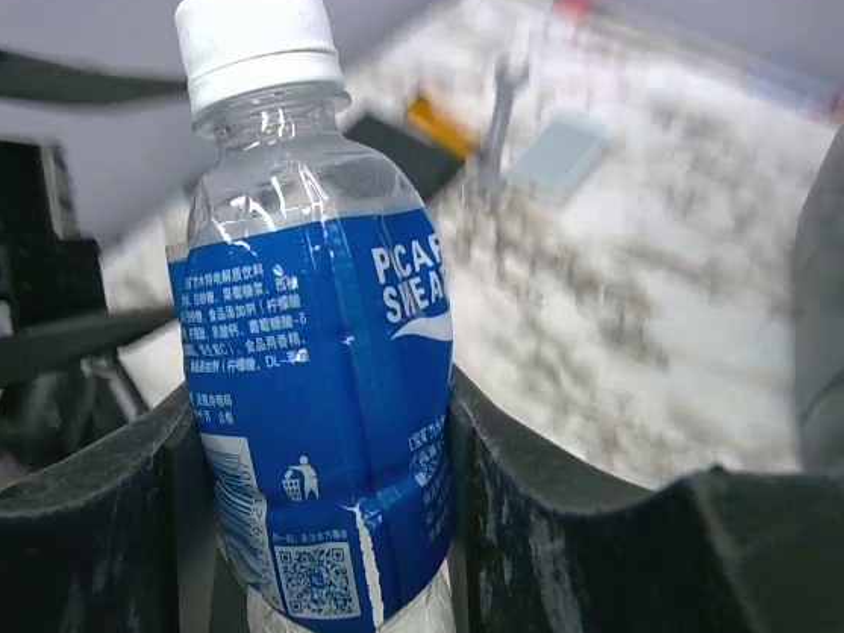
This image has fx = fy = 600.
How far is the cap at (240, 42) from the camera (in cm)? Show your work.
Actual size ≈ 2.9 cm
Edge pixels: (182, 56), (328, 23)
Size in the image = √((328 − 182)² + (56 − 23)²) = 150 px
Depth = focal length × actual size / size in the image = 600 × 2.9 / 150 = 11.6 cm
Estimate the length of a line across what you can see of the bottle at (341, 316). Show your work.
Actual size ≈ 4.9 cm
Edge pixels: (182, 339), (447, 301)
Size in the image = √((447 − 182)² + (339 − 301)²) = 268 px
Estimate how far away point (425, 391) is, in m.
0.105
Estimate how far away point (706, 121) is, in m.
0.636
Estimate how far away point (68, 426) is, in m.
0.488
